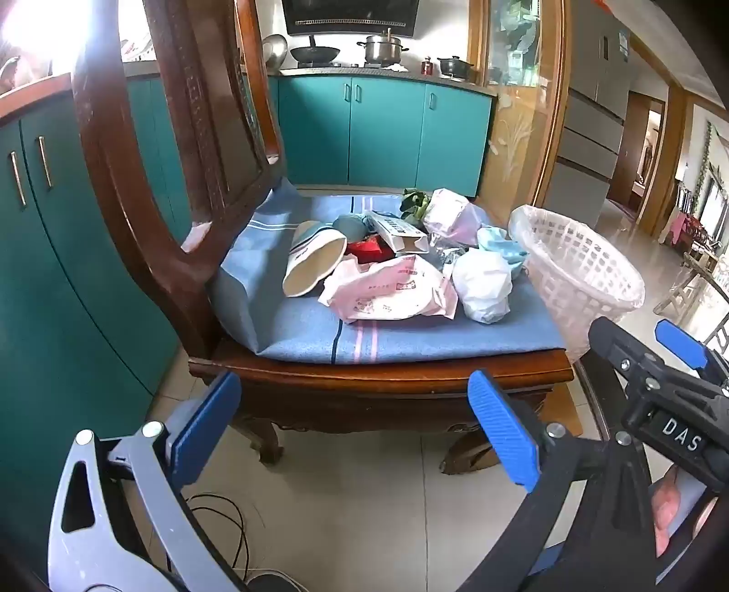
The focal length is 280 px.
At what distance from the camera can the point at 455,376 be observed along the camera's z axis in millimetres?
242

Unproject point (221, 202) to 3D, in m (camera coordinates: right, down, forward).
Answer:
(-0.145, -0.100, 0.274)

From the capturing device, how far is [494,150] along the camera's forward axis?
4.497 ft

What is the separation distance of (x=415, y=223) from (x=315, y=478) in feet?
1.764

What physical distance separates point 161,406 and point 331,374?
1.972 ft

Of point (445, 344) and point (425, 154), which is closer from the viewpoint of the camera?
point (445, 344)

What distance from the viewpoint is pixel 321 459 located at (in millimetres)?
537

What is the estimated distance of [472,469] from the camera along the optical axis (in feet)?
1.611

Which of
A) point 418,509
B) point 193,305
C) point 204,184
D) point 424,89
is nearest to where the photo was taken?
point 193,305

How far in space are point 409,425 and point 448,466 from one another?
0.323 m

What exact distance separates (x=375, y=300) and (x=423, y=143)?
154.6 cm

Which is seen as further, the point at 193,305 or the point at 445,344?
the point at 445,344

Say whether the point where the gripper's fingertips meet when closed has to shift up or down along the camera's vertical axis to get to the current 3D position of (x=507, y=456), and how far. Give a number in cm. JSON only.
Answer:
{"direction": "down", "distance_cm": 1.8}

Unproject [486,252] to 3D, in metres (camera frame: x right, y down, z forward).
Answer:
(0.141, -0.043, 0.270)

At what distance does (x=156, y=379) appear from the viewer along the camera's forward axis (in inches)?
22.48

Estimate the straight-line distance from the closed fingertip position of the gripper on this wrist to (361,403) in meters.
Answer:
0.145

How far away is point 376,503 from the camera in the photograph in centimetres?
46.3

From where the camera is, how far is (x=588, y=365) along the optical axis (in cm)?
71.0

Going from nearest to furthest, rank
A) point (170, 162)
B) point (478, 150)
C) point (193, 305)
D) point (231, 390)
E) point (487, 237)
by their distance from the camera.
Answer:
point (231, 390) → point (193, 305) → point (487, 237) → point (170, 162) → point (478, 150)

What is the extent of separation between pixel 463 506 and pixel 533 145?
140.2cm

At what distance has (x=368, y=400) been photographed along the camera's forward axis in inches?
9.92

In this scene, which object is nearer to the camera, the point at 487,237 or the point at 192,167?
the point at 192,167

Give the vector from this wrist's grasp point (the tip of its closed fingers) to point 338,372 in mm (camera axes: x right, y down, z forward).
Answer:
(-13, 37, 115)

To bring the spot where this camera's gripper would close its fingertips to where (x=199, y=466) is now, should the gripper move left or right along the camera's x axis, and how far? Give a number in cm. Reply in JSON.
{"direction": "left", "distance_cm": 4.9}

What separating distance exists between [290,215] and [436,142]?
1.384 meters

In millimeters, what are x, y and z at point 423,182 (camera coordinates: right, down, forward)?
(444, -703, 1642)

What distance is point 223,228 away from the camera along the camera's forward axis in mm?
278
